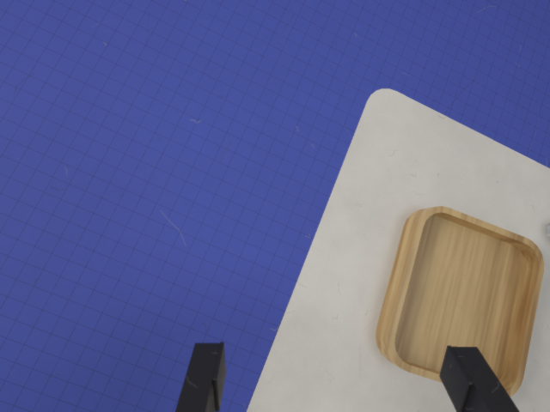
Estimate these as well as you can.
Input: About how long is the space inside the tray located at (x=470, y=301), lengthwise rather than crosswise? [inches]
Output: 3.7 inches
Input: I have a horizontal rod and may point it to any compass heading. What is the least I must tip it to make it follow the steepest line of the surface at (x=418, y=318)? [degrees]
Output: 0 degrees
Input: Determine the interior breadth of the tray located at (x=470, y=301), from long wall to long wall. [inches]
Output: 3.4 inches
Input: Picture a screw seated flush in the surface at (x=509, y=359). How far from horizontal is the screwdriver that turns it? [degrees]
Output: 1 degree
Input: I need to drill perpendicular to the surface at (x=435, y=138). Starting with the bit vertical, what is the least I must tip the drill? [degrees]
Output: 0 degrees
